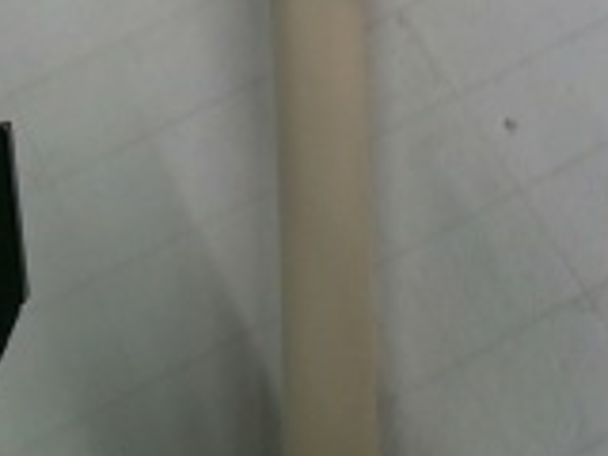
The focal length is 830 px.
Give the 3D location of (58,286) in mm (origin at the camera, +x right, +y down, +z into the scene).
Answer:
(-42, 10, 138)

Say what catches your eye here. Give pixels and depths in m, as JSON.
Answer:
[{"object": "handle", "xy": [324, 66], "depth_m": 0.147}]

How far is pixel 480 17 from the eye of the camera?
5.95 inches

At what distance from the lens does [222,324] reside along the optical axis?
0.14 meters

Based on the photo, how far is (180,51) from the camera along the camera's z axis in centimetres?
15.0

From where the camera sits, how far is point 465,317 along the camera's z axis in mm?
137

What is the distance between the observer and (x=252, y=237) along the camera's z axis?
140 millimetres

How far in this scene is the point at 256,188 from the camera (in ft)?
0.47

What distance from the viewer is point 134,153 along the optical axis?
0.474 ft

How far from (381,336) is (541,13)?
0.217ft

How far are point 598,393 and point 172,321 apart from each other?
0.07m

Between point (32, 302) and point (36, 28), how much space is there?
0.172 feet

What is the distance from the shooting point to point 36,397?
0.13m

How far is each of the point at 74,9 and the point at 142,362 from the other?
68 mm

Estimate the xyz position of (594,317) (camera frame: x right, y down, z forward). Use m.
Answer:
(0.046, 0.014, 0.137)
